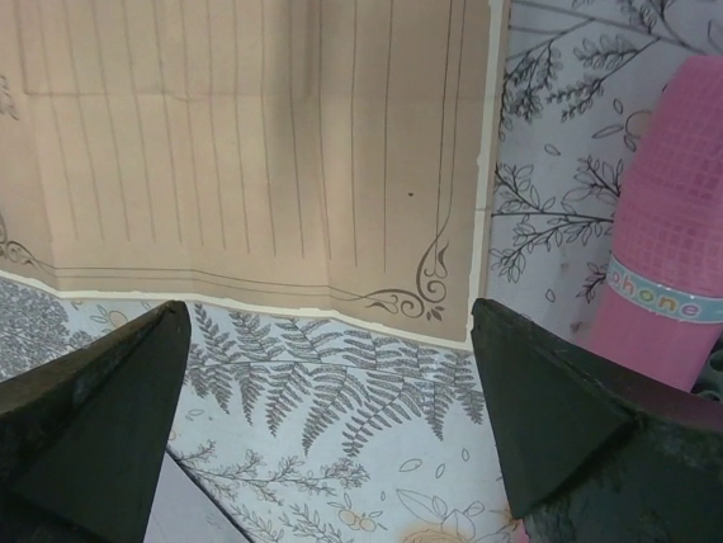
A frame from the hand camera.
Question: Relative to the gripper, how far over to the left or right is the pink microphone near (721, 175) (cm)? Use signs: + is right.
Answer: +10.0

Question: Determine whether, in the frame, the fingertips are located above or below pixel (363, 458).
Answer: above

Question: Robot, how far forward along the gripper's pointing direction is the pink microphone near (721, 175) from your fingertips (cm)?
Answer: 2.1

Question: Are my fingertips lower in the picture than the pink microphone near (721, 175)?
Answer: yes

